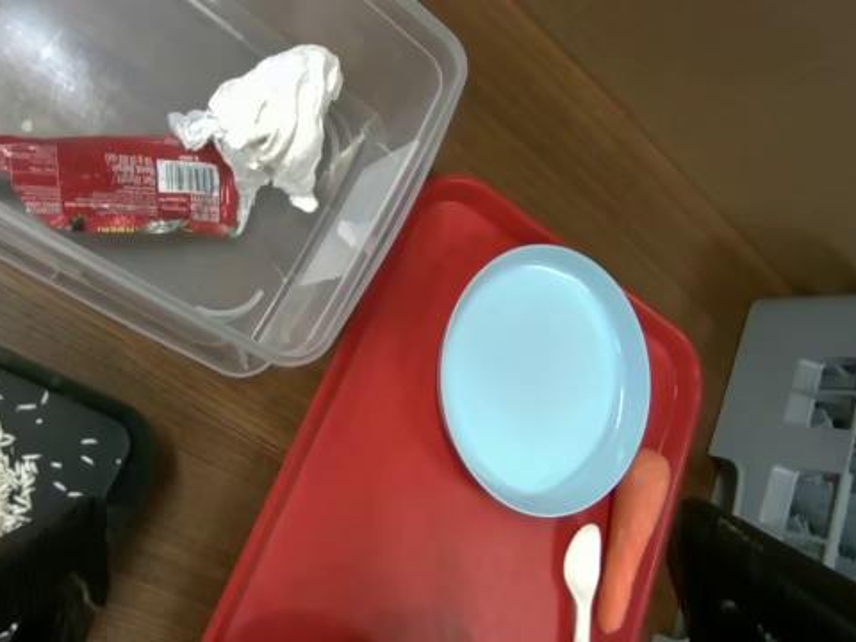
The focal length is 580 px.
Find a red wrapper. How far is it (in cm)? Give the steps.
Location: (90, 179)
Edge pixels: (86, 230), (88, 138)
Size in the image = √((88 - 86)² + (230 - 138)²) = 92 px
Physical size ≈ 4.7 cm
Depth = focal length · physical size / size in the image = 580 · 4.7 / 92 = 29.6 cm
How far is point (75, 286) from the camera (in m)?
0.294
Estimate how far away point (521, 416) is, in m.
0.404
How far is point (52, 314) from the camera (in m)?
0.289
